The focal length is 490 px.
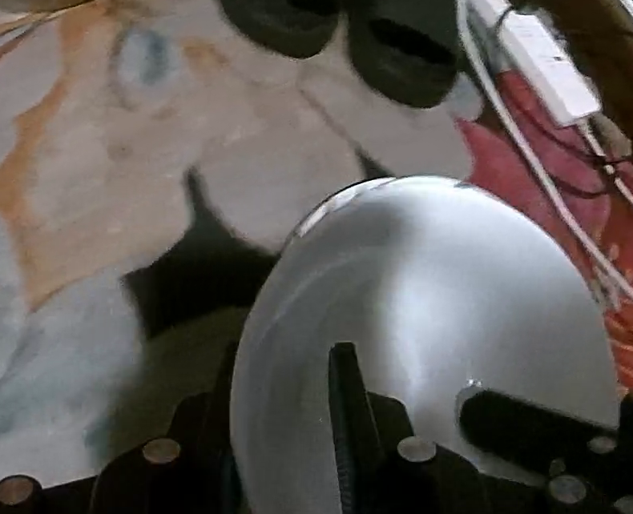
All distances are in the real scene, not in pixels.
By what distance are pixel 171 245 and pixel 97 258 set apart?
0.039 metres

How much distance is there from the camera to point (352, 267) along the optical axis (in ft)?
0.433

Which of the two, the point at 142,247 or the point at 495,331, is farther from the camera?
the point at 142,247

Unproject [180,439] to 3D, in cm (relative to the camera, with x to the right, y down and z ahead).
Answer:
(-2.4, 3.3, 8.3)

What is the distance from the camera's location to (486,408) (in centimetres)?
13.8

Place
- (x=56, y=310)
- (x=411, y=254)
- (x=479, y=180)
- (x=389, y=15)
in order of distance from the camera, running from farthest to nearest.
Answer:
(x=479, y=180), (x=389, y=15), (x=56, y=310), (x=411, y=254)

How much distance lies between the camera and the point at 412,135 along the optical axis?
34.9 cm

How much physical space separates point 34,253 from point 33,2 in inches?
6.66

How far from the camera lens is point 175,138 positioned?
26.7cm

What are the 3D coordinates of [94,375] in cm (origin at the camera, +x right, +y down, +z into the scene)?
(-10.1, 5.6, 20.7)

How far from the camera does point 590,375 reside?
0.410ft

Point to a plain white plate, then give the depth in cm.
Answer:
[429,309], 14.7 cm

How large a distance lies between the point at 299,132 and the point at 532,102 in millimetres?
277

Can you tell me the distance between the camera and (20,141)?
0.226 metres

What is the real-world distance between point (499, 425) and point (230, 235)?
0.174 metres

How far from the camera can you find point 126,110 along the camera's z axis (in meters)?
0.260

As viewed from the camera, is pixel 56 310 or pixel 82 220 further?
pixel 82 220

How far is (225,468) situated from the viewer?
0.079 m
